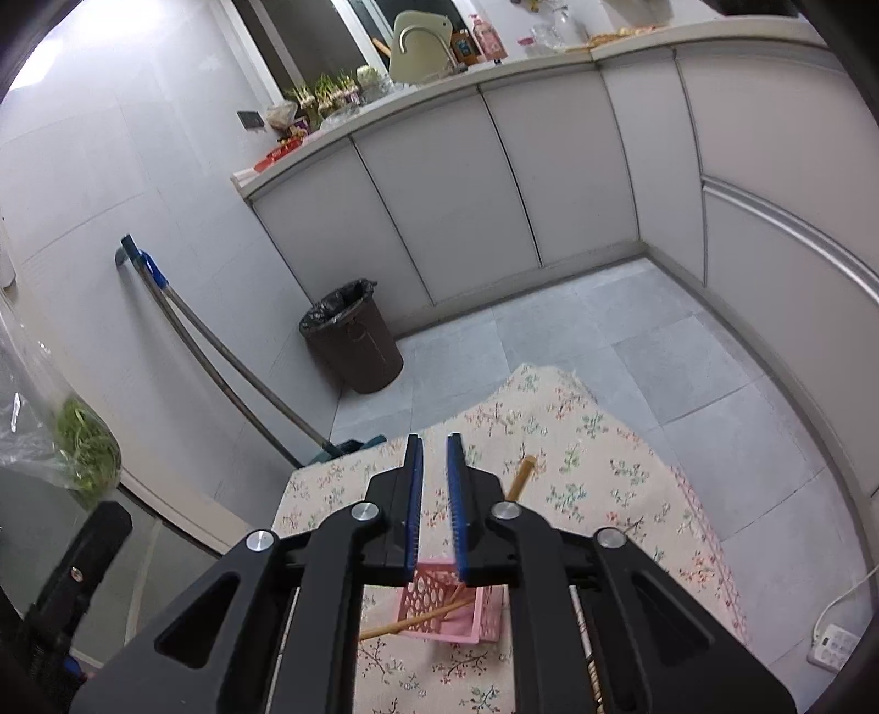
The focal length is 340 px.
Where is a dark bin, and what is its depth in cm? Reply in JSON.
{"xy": [346, 328], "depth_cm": 93.8}
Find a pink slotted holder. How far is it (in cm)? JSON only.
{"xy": [474, 623], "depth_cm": 20.1}
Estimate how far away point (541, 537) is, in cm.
6.8
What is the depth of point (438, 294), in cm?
116.2
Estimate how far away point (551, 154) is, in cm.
84.6
